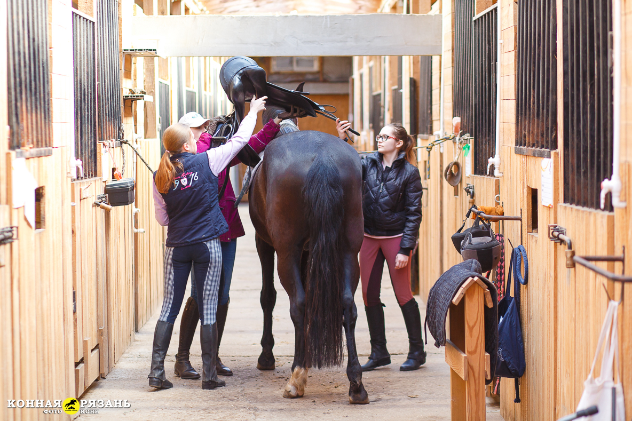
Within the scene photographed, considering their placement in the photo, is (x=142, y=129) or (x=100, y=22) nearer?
(x=100, y=22)

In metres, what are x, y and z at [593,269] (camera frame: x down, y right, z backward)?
(0.18, 0.85, -3.87)

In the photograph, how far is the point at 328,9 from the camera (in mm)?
20779

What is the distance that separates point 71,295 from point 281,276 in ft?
4.14

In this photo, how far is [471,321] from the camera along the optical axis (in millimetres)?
5540

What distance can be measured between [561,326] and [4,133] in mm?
2292

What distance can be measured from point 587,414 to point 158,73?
925 cm

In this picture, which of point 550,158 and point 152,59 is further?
point 152,59

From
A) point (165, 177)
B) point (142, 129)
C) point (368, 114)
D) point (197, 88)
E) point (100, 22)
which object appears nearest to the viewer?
point (165, 177)

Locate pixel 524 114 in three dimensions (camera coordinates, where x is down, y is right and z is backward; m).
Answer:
(-0.46, 1.01, -6.12)

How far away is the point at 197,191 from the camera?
22.9 feet

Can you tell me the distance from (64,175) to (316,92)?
26.4 meters

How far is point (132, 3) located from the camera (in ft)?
33.1

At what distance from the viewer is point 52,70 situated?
19.4 feet

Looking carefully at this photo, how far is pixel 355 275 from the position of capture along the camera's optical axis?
710cm

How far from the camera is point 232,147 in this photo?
7234 mm

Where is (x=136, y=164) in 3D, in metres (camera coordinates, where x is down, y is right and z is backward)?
(-0.36, -1.40, -9.87)

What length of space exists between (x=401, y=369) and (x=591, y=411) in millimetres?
4482

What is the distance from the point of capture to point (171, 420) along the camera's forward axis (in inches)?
256

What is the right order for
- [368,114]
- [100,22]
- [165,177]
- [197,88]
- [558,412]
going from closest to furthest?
[558,412], [165,177], [100,22], [197,88], [368,114]

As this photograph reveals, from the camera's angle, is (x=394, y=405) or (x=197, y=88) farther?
(x=197, y=88)

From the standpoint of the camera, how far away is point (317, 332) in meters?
6.68

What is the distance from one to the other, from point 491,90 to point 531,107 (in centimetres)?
212
